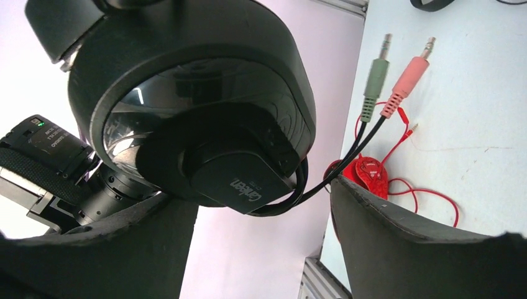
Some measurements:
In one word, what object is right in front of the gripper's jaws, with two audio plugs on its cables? Headphones
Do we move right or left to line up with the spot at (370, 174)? Right
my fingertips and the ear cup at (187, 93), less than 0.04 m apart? No
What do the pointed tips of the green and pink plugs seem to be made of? They seem to be made of metal.
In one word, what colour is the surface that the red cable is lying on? White
